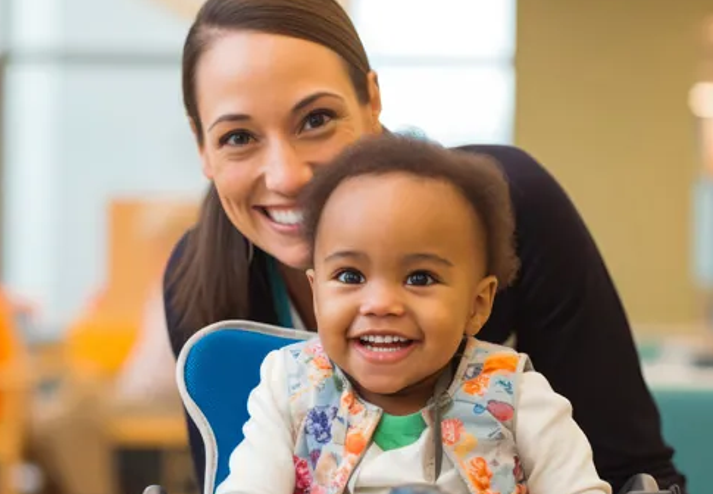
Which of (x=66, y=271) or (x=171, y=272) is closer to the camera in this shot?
(x=171, y=272)

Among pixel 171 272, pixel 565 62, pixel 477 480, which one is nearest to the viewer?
pixel 477 480

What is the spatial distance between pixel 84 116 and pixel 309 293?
9.65m

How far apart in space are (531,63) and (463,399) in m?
9.83

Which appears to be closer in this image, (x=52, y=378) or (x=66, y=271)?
(x=52, y=378)

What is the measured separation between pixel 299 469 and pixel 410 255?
0.23m

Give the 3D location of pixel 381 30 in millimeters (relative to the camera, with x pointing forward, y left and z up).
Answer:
(11128, -176, 1530)

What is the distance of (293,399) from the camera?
1478 millimetres

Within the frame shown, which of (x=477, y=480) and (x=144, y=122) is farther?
(x=144, y=122)

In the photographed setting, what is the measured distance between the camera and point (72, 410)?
7335 millimetres

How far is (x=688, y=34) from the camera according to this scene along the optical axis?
36.8 feet

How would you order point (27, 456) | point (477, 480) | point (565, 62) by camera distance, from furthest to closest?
point (565, 62) → point (27, 456) → point (477, 480)

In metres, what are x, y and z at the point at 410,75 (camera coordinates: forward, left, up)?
(11.06, -0.38, 1.20)

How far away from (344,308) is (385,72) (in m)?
9.72

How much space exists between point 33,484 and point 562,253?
741 centimetres

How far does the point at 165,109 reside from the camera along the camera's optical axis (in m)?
11.3

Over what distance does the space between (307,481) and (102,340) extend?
695 centimetres

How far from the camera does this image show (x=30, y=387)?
7.68 metres

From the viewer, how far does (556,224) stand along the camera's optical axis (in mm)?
1887

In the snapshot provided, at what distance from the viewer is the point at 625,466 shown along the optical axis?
6.15 ft

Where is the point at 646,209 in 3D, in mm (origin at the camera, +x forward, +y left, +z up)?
(11158, -2041, 264)

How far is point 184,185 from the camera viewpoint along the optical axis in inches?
452

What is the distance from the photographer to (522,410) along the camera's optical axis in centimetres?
144
